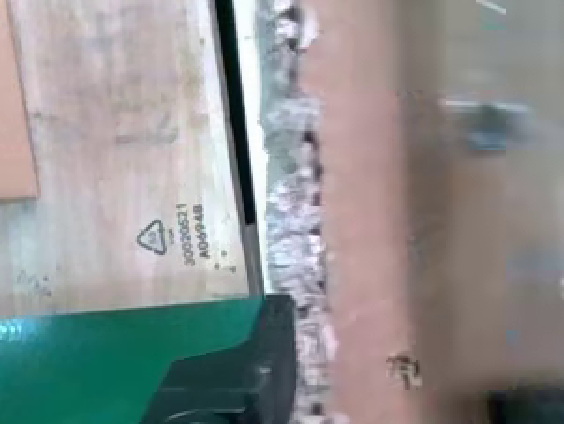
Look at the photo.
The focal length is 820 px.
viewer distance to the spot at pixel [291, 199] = 21.0 centimetres
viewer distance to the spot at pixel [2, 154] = 115.0 centimetres
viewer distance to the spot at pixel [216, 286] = 109.2 centimetres
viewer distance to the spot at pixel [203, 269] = 109.8 centimetres
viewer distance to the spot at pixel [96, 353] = 125.8 centimetres
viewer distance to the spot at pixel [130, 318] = 121.6 centimetres
